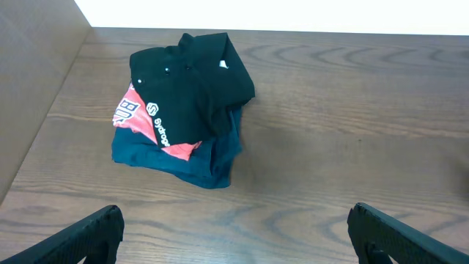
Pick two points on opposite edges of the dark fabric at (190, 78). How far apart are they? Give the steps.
Actual span ≈ 20.2 cm
Endpoints: (178, 45), (213, 137)
Apparent span = sqrt((213 - 178)^2 + (137 - 45)^2) = 98 px
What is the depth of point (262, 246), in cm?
46.7
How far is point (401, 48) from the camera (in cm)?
67.8
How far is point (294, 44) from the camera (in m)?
0.703
